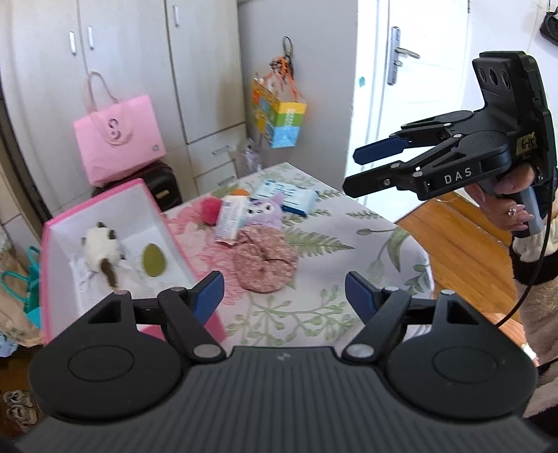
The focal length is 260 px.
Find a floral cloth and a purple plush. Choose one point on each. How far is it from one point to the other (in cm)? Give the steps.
Floral cloth: pixel (341, 236), depth ≈ 44.6 cm
Purple plush: pixel (266, 213), depth ≈ 43.9 cm
Gap across the image ≈ 13.7 cm
Depth gap = 44.6 - 43.9 = 0.7 cm
Straight-line distance = √(gap across the image² + depth gap²) = √(13.7² + 0.7²) = 13.7 cm
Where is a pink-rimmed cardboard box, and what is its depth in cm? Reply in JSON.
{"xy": [126, 208], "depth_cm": 40.5}
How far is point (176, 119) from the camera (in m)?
1.011
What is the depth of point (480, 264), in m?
1.117
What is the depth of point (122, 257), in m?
0.371
